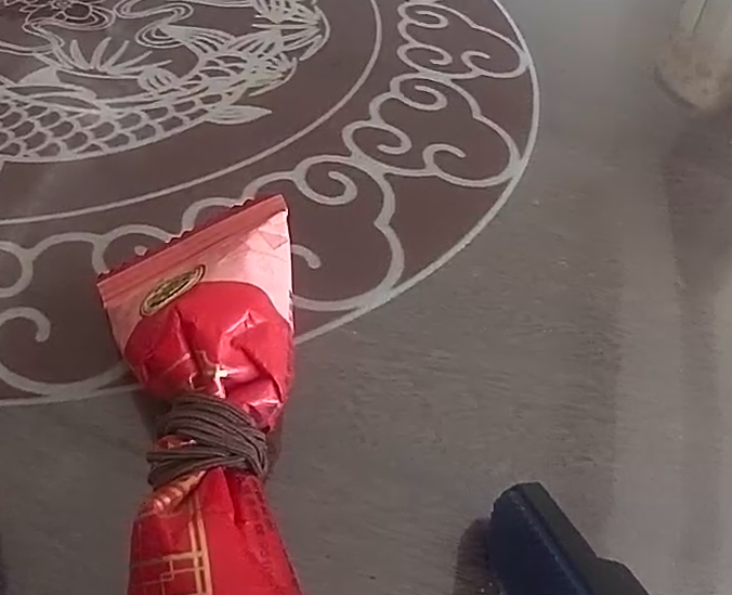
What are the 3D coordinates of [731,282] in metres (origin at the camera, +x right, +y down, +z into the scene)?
(0.110, -0.004, 0.177)

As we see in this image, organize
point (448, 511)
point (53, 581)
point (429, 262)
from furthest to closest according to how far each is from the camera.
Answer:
1. point (429, 262)
2. point (448, 511)
3. point (53, 581)

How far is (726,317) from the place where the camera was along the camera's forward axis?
0.553 ft

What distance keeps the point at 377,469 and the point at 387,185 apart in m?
0.078

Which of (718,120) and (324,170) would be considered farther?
(718,120)

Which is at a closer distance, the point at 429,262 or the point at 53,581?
the point at 53,581

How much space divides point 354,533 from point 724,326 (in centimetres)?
11.8

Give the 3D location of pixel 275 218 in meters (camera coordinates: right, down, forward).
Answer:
(-0.017, -0.015, 0.126)

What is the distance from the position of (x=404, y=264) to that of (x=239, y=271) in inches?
2.05

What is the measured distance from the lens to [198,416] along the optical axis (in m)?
0.104

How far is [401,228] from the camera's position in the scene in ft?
0.542

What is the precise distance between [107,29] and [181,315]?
0.144m

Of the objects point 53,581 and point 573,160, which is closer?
point 53,581

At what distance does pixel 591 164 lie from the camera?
0.645 ft

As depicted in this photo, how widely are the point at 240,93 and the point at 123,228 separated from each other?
0.062 meters

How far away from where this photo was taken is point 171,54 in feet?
0.649

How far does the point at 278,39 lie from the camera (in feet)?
0.691

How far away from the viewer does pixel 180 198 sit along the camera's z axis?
16.0 centimetres

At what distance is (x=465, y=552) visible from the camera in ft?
0.390

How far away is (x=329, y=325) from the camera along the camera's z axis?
144 mm

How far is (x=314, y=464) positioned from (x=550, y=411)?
0.053 m

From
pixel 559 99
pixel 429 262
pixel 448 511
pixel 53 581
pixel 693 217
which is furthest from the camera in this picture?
pixel 559 99

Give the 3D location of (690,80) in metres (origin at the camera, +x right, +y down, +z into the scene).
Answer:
(0.140, -0.088, 0.248)
